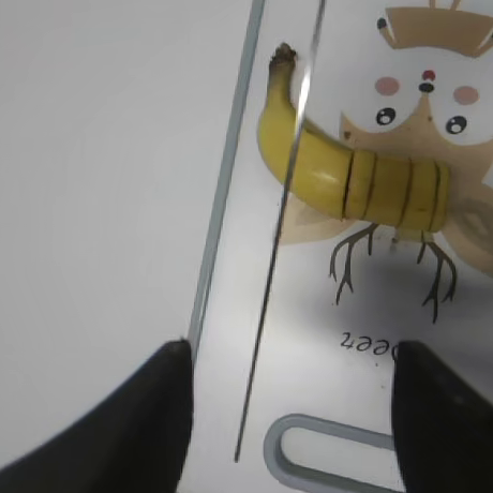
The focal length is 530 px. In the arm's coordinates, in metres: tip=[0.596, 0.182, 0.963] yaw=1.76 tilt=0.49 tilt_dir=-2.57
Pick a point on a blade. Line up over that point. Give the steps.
Blade: pixel (305, 85)
Where the gripper would land: (347, 329)
Gap right in the image: about -0.025 m
Gap up in the image: about 0.144 m
Image right, in the arm's axes = (cos(yaw), sin(yaw)) = (cos(1.76), sin(1.76)) = (-0.188, 0.982)
Image up, in the arm's axes = (-sin(yaw), cos(yaw)) = (-0.982, -0.188)
Move = gap right * image right + gap up * image up = -0.025 * (-0.188, 0.982) + 0.144 * (-0.982, -0.188) = (-0.137, -0.052) m
Goal = tip + move = (0.596, 0.182) + (-0.137, -0.052) = (0.459, 0.130) m
Length of the move = sqrt((-0.137)^2 + (-0.052)^2) = 0.147 m
Lined up before moving (within 0.02 m)? 0.147 >= 0.02, so no
